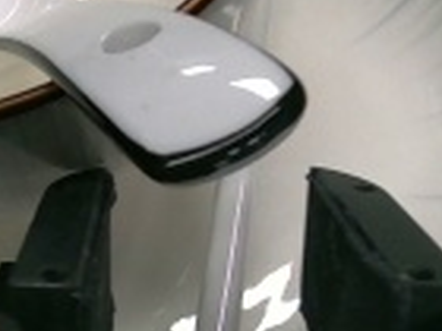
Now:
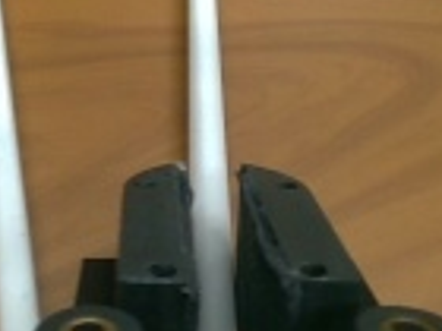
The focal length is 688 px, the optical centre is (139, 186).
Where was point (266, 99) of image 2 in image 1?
out of view
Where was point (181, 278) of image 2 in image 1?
on the gripper
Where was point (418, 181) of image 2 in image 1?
out of view
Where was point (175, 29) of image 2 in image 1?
out of view
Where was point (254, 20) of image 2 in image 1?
out of view
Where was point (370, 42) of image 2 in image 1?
out of view
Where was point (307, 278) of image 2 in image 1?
on the gripper
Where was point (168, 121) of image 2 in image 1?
out of view
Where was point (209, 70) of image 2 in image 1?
out of view
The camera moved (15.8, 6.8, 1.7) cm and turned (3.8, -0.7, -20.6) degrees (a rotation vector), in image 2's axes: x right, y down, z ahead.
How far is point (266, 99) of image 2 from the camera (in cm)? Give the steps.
Same point in image 1: out of view, so can't triangulate
Depth by eye: about 13.7 cm
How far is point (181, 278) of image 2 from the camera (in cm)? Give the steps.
Same point in image 1: it moves with the camera, so can't triangulate
Depth by eye: about 7.5 cm
